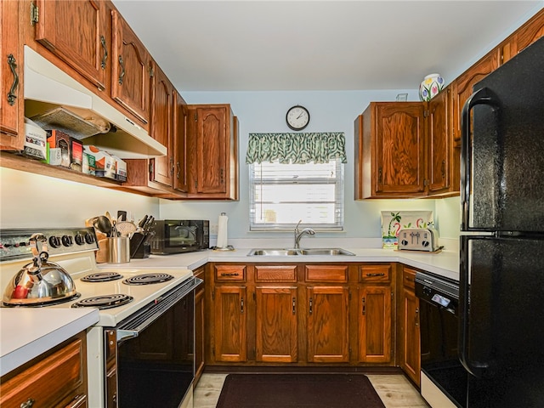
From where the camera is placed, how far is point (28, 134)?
1128 millimetres

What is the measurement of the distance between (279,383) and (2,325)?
6.30 ft

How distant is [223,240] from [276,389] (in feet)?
4.20

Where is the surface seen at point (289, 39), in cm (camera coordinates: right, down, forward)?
(12, -114, 224)

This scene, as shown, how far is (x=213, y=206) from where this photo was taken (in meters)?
3.17

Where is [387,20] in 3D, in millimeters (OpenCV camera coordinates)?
(721, -1147, 2029)

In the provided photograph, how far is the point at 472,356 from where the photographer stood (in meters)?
1.08

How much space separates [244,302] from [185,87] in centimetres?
206

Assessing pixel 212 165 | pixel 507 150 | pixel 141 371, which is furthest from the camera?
pixel 212 165

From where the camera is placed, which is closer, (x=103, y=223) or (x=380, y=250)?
(x=103, y=223)

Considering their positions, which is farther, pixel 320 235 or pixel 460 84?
pixel 320 235

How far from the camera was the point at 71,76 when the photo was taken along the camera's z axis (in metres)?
1.29

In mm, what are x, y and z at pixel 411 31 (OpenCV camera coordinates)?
(929, -1143, 2152)

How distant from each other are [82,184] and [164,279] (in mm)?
843

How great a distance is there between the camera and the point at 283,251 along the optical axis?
3.00m

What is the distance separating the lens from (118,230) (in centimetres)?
207

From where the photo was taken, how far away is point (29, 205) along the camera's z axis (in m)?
1.53

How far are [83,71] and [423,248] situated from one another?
103 inches

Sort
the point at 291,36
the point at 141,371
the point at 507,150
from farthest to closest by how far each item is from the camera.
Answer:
the point at 291,36 > the point at 141,371 > the point at 507,150

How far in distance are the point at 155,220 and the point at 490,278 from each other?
240 centimetres

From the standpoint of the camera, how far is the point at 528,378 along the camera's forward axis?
2.82 ft

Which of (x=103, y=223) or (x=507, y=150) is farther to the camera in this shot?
(x=103, y=223)

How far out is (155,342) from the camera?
134 centimetres
